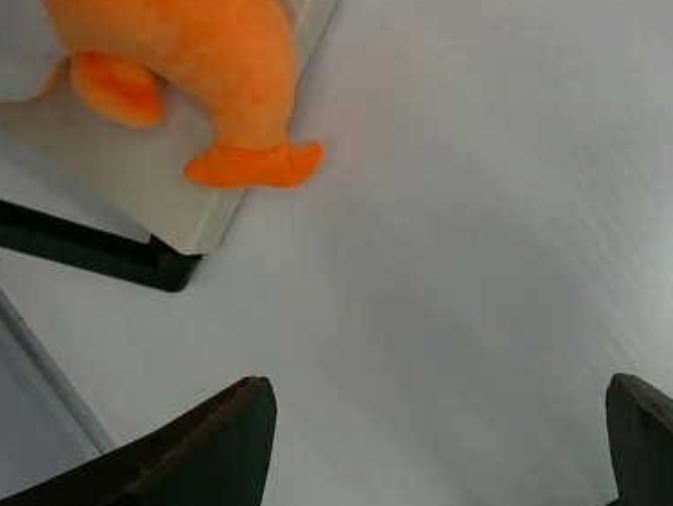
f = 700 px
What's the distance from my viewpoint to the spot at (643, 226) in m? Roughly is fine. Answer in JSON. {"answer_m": 0.29}
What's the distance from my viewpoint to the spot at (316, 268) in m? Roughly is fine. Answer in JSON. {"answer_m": 0.35}
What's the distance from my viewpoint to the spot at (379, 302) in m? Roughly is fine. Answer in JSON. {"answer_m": 0.34}
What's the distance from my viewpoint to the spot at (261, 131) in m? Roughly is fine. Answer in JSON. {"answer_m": 0.30}
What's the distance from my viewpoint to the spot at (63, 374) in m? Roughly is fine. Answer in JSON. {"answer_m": 0.42}
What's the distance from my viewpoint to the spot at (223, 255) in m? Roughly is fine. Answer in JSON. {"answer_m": 0.37}
